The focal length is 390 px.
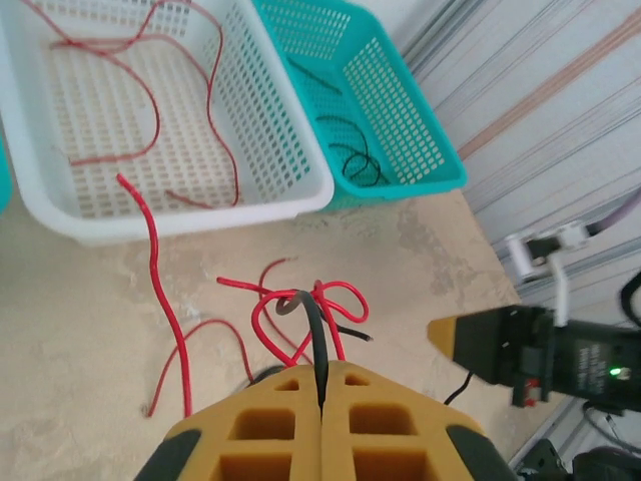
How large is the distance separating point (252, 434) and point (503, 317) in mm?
277

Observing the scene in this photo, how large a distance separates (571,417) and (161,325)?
65.0 centimetres

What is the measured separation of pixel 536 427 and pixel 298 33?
2.294 ft

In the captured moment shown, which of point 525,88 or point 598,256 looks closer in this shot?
point 598,256

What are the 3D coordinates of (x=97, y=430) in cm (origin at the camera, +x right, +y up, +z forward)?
(-16.7, -14.7, 29.5)

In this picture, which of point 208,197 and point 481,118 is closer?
point 208,197

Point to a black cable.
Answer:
[315, 335]

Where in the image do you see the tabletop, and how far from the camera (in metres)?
(90, 320), 0.326 metres

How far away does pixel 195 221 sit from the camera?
0.987 feet

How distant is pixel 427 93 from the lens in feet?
2.831

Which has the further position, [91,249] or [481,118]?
[481,118]

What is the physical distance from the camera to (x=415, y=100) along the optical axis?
61.2 centimetres

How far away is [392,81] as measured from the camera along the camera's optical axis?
2.088 ft

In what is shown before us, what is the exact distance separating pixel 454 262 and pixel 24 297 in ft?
1.862

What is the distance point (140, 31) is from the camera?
477 millimetres

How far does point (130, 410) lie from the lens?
31.3cm

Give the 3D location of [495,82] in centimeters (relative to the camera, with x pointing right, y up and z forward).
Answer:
(34.5, 30.0, 74.8)

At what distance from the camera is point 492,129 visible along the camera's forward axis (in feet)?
2.509

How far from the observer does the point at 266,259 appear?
17.66 inches
